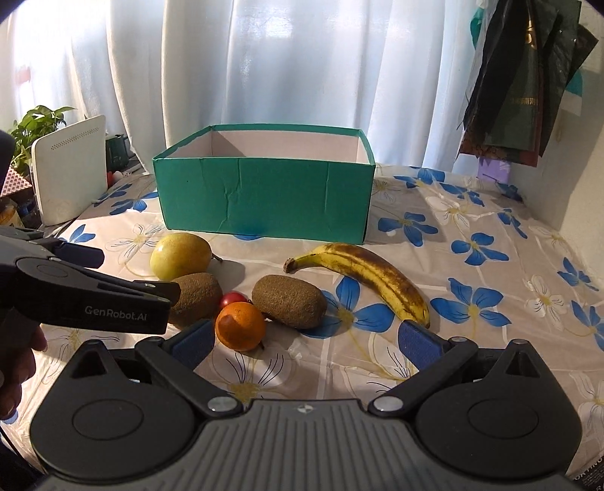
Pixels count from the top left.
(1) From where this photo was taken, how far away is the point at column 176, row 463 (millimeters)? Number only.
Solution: 36
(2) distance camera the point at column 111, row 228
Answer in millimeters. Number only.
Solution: 384
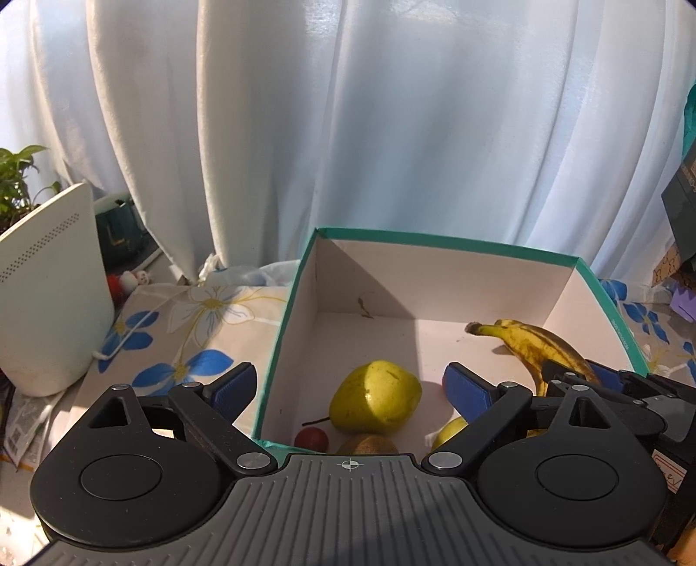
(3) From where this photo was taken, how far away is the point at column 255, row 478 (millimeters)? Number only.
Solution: 55
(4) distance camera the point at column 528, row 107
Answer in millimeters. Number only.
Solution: 325
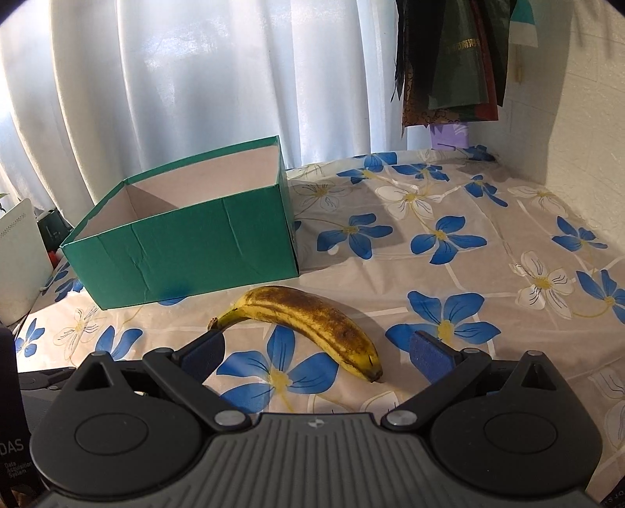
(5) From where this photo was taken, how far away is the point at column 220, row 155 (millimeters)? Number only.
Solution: 418
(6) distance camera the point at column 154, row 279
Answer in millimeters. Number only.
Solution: 295
